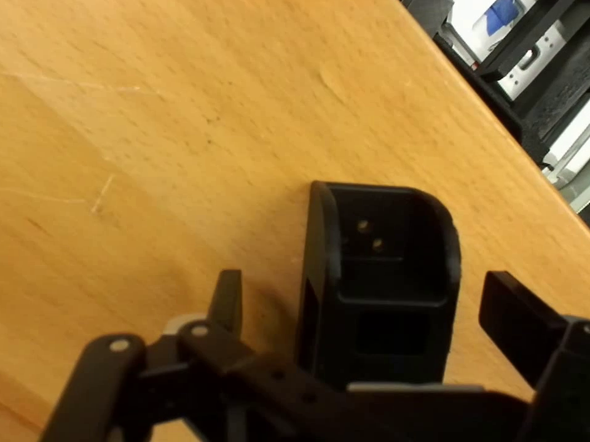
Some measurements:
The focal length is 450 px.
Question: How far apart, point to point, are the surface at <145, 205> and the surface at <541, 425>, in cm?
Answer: Around 14.2 centimetres, point to point.

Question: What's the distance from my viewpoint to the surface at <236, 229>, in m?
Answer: 0.178 metres, roughly.

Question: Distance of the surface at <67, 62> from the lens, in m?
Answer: Close to 0.156 metres.

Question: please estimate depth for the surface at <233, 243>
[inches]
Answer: That's 7.0 inches.

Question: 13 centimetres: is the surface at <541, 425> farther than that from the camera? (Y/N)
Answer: N

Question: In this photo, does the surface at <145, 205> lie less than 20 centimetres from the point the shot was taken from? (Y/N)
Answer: Y

